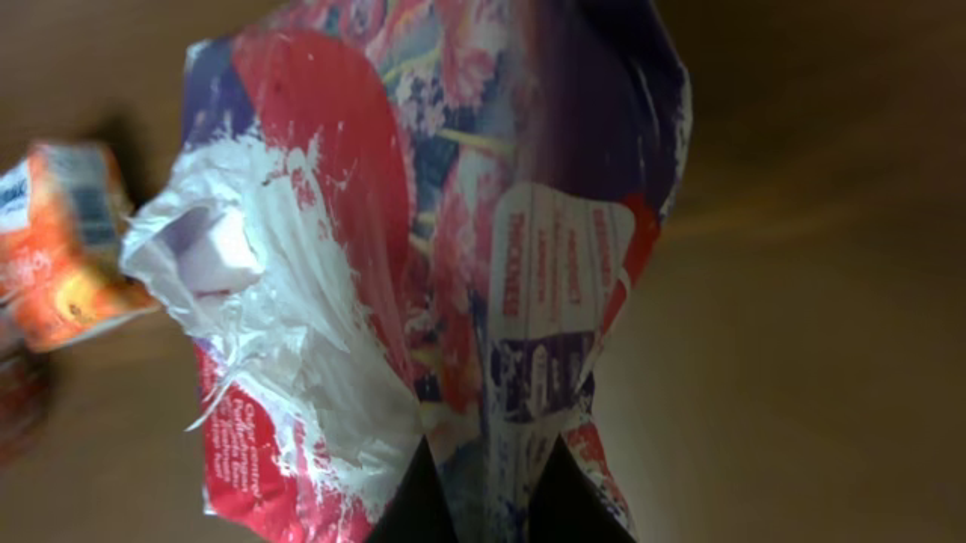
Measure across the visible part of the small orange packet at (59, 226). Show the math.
True span ≈ 7.9 cm
Edges: (38, 143), (87, 335)
Span in the image = sqrt((87 - 38)^2 + (335 - 143)^2) = 198 px
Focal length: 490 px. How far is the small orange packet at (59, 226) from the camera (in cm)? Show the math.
Distance from the camera = focal length * true span / span in the image = 490 * 7.9 / 198 = 19.6 cm
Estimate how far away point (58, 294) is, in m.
0.193
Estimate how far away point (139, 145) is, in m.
0.223
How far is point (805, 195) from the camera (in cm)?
20.0
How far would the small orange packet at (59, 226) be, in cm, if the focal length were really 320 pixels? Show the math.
Distance from the camera = focal length * true span / span in the image = 320 * 7.9 / 198 = 12.8 cm
